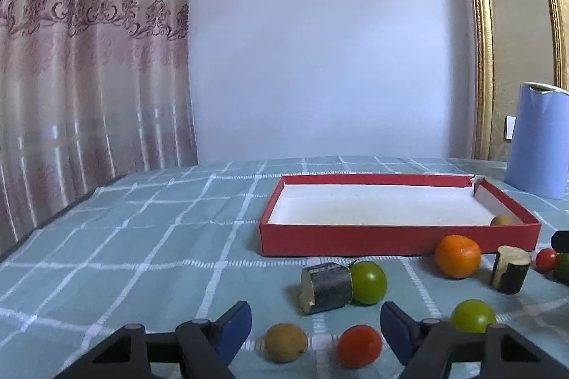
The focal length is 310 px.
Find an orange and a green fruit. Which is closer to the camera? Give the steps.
Orange: at (456, 253), depth ≈ 25.0 cm
Green fruit: at (368, 276), depth ≈ 22.4 cm
Comparison: 22.4 < 25.0
Answer: green fruit
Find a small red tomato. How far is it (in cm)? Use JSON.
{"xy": [359, 346], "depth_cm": 16.8}
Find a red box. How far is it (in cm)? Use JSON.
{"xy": [341, 215], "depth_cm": 38.9}
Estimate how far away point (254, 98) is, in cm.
118.0
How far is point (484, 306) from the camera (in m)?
0.178
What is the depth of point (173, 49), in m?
1.094
